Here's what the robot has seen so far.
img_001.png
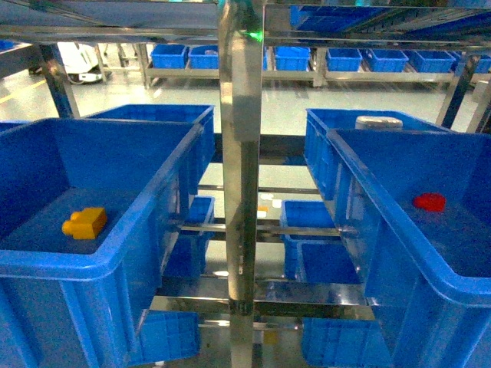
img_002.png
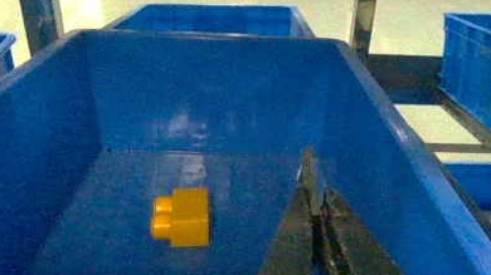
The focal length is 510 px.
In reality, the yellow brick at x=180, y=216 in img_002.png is 2.4 inches wide.
